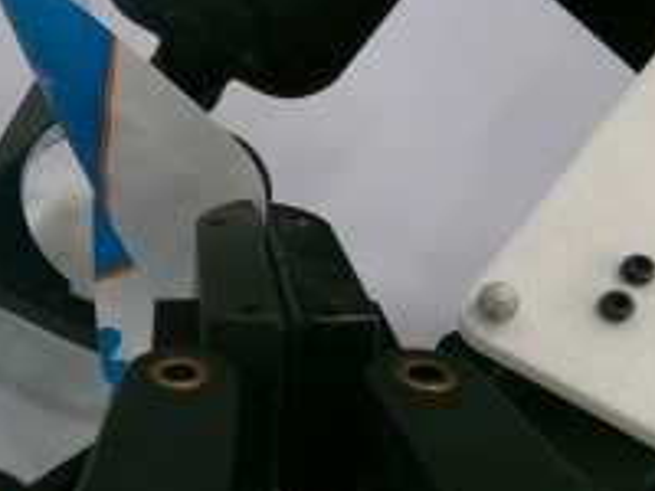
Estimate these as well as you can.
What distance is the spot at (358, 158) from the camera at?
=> About 34.6 centimeters
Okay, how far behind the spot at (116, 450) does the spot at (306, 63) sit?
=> About 13.5 centimeters
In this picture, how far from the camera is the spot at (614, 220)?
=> About 11.8 centimeters
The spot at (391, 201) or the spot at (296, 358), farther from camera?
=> The spot at (391, 201)
